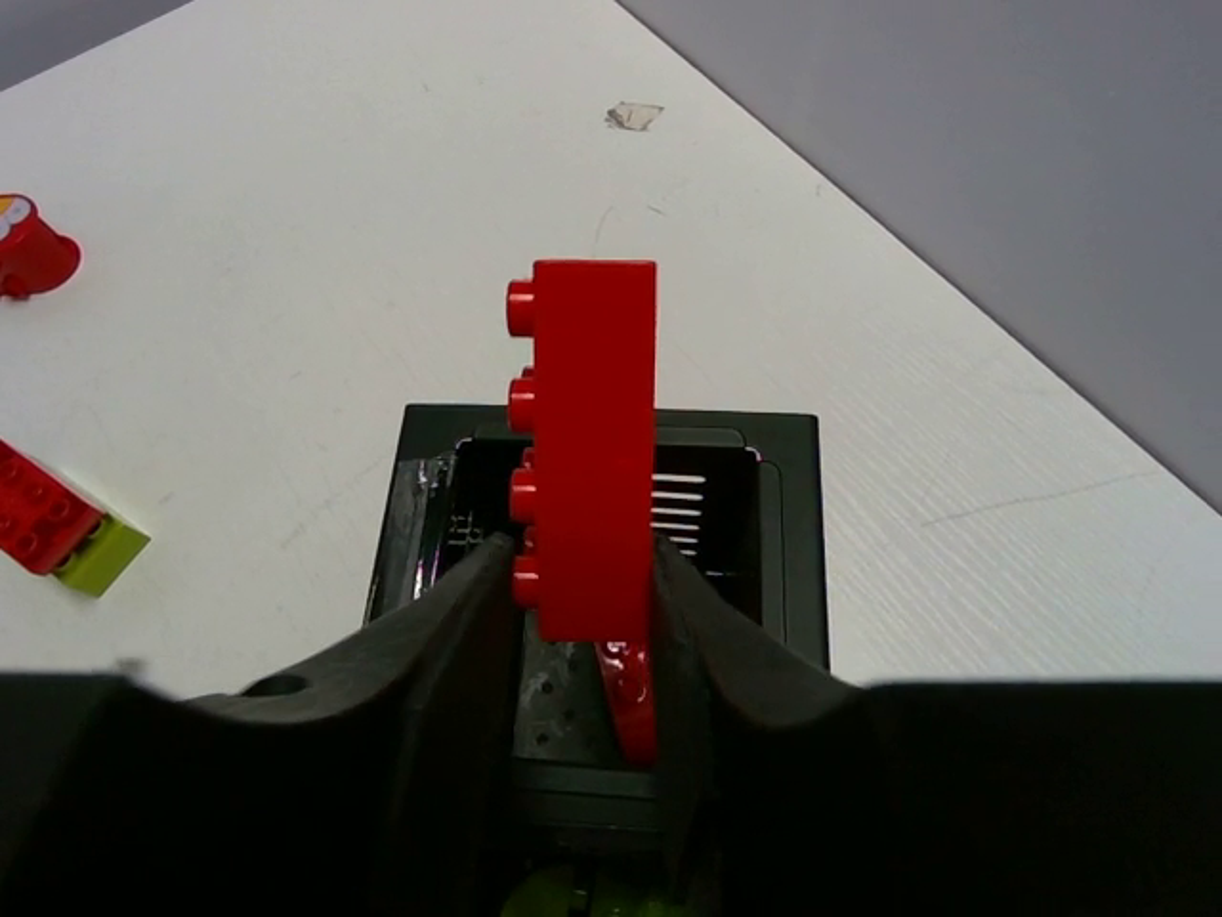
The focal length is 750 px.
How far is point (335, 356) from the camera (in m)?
0.359
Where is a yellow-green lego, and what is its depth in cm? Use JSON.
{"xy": [96, 564], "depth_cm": 30.7}
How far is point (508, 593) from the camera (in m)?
0.145
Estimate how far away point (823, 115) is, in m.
0.368
